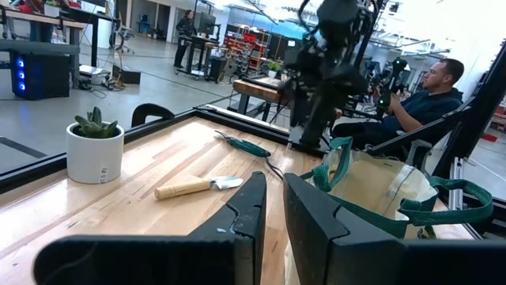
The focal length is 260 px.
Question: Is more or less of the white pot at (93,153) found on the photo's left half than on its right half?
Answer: More.

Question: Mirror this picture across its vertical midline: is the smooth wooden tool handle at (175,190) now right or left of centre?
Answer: Right.

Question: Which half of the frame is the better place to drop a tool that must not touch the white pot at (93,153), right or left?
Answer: Right.

